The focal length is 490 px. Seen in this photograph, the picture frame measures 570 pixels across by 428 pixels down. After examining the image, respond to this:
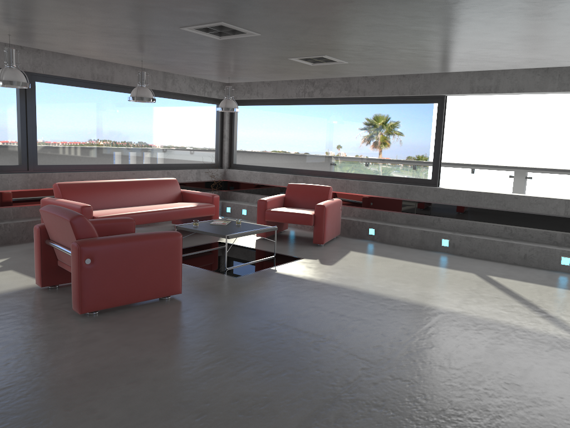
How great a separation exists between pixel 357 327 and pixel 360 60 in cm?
344

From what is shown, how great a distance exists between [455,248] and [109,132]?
20.0ft

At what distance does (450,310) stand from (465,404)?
6.30 feet

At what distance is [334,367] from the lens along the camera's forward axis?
3548mm

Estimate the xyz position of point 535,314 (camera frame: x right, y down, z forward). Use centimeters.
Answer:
(250, 100, 493)

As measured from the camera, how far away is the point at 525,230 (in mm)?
7369

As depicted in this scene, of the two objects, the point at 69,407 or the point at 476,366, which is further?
the point at 476,366

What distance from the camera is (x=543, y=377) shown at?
353 centimetres

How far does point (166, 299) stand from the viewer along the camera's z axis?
489 cm

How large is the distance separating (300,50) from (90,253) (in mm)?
3219

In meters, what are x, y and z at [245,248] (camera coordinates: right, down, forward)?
(-0.60, 0.51, 7.41)

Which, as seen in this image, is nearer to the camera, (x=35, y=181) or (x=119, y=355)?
(x=119, y=355)

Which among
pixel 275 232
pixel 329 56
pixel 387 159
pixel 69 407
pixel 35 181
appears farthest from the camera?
pixel 387 159

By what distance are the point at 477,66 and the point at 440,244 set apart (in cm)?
282

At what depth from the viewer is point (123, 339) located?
3.88 metres

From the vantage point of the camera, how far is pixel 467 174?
10.2 meters

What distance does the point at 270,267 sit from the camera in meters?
6.34

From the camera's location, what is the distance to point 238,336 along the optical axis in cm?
404

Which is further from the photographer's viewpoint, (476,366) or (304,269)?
(304,269)

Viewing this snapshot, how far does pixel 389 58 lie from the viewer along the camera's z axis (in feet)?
19.4

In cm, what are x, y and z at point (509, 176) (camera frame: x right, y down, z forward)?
(439, -72, 966)

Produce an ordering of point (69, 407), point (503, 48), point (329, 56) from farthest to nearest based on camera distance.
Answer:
point (329, 56), point (503, 48), point (69, 407)

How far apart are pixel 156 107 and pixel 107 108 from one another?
1.05m
